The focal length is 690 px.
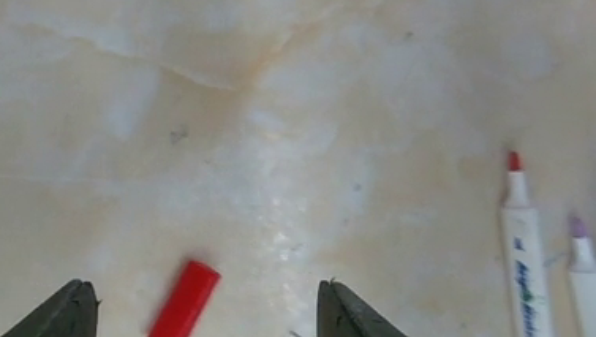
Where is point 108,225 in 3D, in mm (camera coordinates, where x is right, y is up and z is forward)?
(-61, -18, 211)

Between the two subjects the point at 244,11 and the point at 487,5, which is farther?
the point at 487,5

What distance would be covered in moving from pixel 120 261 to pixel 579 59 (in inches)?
7.26

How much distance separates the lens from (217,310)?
0.747ft

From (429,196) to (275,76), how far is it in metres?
0.072

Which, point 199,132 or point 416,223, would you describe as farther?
point 416,223

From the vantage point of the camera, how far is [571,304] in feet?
0.926

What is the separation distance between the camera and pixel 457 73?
0.830 feet

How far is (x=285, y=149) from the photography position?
0.759ft

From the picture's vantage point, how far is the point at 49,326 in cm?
10.5

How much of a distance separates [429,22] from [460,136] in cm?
4.2

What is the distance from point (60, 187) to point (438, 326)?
14.8 centimetres

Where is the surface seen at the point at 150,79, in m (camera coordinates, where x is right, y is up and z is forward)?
(-0.046, 0.028, 0.212)

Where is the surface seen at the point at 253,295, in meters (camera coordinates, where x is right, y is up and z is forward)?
(-0.016, -0.043, 0.232)

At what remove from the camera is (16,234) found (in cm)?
20.1

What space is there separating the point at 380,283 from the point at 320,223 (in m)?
0.033

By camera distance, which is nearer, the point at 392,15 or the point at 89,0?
the point at 89,0

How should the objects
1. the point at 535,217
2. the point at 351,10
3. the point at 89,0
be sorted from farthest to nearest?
1. the point at 535,217
2. the point at 351,10
3. the point at 89,0

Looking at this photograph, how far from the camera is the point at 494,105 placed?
260 millimetres

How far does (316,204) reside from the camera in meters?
0.238

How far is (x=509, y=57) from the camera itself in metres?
0.260

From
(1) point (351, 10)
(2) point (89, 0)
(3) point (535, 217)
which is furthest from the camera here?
(3) point (535, 217)

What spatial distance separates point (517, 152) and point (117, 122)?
0.485 feet
